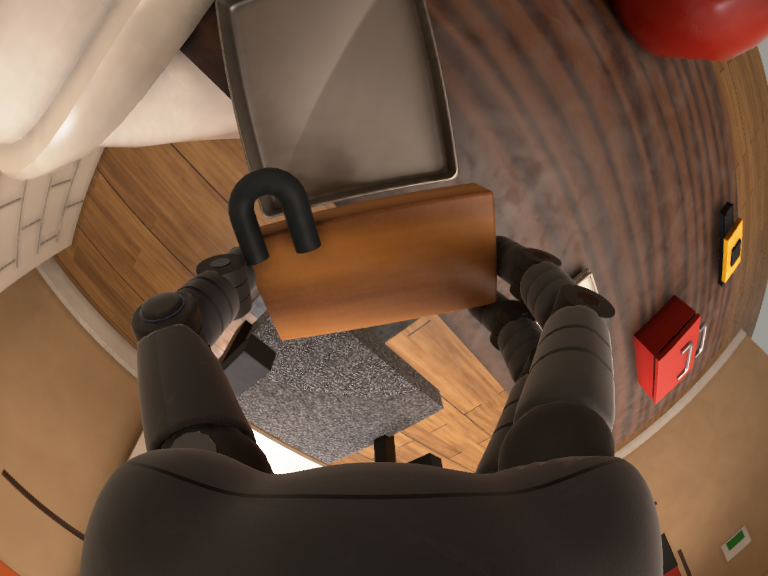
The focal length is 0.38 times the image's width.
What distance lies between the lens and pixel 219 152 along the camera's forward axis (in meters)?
0.907

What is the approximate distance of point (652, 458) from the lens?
2122 mm

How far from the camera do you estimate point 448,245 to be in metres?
0.130

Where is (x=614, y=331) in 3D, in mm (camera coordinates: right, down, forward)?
(432, 82, 426)

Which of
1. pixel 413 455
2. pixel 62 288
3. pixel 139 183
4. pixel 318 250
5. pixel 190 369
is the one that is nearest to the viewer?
pixel 190 369

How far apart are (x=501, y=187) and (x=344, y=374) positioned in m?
0.596

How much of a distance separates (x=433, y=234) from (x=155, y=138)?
1.861 feet

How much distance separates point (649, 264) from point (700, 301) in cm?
34.3

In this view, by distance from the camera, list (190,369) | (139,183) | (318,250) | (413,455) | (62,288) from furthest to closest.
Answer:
1. (413,455)
2. (62,288)
3. (139,183)
4. (318,250)
5. (190,369)

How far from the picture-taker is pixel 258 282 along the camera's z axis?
0.136 metres

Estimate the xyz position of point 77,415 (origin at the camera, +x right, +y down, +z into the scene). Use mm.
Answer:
(-1593, 663, 805)

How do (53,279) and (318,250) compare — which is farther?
(53,279)

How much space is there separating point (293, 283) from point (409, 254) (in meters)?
0.057

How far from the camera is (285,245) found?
0.128m

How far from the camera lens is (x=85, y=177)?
79.2 cm

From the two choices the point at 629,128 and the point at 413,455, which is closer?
the point at 629,128

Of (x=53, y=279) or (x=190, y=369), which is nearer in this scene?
(x=190, y=369)

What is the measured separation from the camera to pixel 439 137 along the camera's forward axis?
0.272 meters

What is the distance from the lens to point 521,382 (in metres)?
0.098

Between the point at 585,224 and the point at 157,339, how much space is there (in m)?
0.440

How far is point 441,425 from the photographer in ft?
5.630

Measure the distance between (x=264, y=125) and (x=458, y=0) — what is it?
0.252m

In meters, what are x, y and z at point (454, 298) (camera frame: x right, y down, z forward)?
(0.035, 0.005, 0.144)
